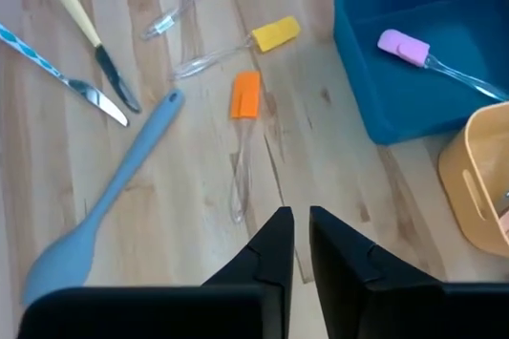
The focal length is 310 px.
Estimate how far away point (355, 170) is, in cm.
34.7
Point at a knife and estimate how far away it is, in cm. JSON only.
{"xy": [100, 57], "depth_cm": 38.0}
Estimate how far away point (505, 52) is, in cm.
38.1
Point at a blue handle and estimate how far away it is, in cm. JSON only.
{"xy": [168, 108], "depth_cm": 35.4}
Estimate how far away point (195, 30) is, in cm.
39.4
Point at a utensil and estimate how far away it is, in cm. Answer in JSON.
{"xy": [79, 86], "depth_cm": 37.0}
